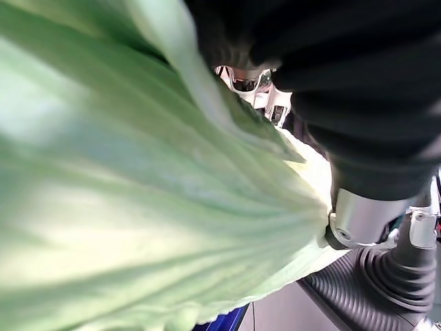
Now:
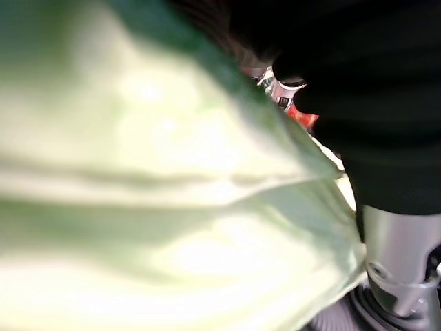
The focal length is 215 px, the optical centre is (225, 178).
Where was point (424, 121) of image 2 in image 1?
on the gripper
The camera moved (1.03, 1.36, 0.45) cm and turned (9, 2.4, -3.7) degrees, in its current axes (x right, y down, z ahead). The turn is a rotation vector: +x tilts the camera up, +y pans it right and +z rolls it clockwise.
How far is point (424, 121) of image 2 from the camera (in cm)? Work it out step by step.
Same point in image 1: it moves with the camera, so can't triangulate
Depth by eye ~ 4.3 cm
